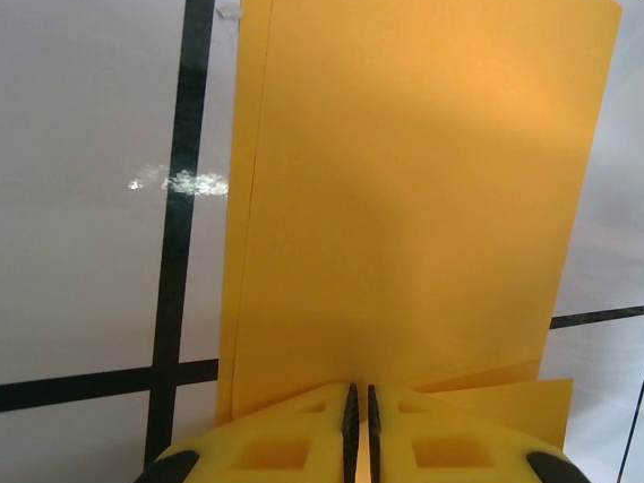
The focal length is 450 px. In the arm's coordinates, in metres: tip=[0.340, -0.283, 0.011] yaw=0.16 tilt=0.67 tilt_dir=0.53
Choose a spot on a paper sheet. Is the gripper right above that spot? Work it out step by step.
Paper sheet: pixel (419, 102)
Going straight down, the gripper lands at: (355, 397)
Gap right in the picture ≈ 0.014 m
Gap up in the picture ≈ 0.062 m
Picture right, in the arm's axes = (cos(yaw), sin(yaw)) = (cos(0.16), sin(0.16)) = (0.987, 0.159)
Picture up, in the arm's axes = (-sin(yaw), cos(yaw)) = (-0.159, 0.987)
Move = gap right × picture right + gap up × picture up = 0.014 × (0.987, 0.159) + 0.062 × (-0.159, 0.987) = (0.004, 0.063) m
Goal = tip + move = (0.340, -0.283) + (0.004, 0.063) = (0.344, -0.220) m
Length of the move = √(0.004² + 0.063²) = 0.063 m
Lined up (within 0.02 m)? 0.063 ≥ 0.02, so no
